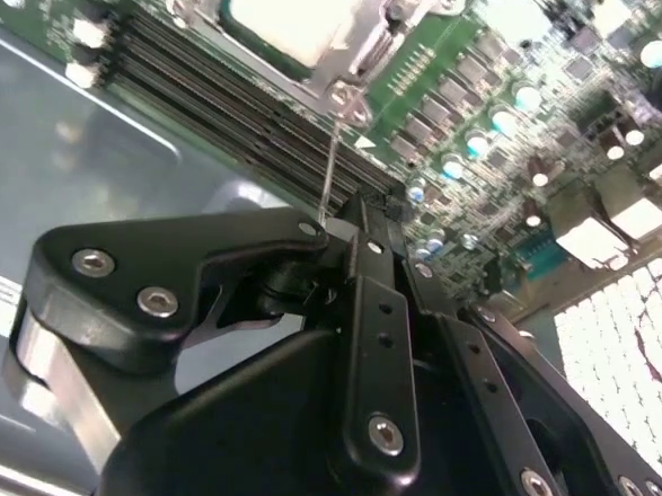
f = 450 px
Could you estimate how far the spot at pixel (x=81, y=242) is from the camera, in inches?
Approximately 2.9 inches.

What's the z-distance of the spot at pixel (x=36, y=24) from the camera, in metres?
Looks like 0.191 metres.

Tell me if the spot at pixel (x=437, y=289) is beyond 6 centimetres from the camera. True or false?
True

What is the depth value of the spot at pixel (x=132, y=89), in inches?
About 7.9 inches from the camera.

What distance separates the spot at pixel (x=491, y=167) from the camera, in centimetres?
Looks like 19.4 centimetres.

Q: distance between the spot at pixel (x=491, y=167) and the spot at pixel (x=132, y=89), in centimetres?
~16.4 centimetres

